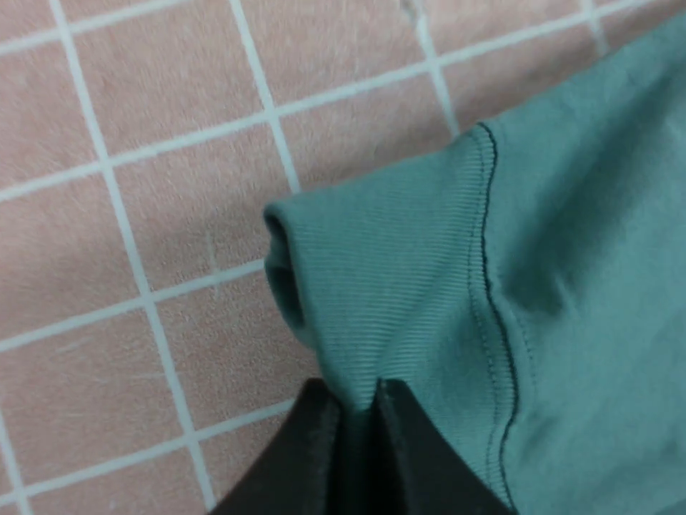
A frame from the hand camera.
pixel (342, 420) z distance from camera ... 4.1 inches.
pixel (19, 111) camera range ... 6.8 inches.
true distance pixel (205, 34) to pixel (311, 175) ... 1.9 inches.
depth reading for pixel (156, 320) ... 6.6 inches.
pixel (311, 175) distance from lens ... 6.9 inches.
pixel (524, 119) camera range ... 6.4 inches.
